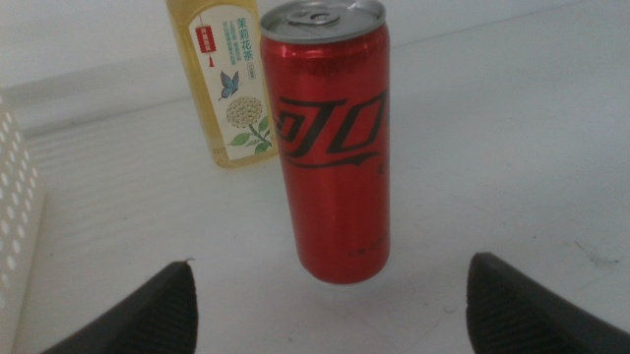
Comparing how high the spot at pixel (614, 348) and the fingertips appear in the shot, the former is lower.
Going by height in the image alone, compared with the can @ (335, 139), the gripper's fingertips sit lower.
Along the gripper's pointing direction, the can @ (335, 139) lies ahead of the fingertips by 8.6 cm.
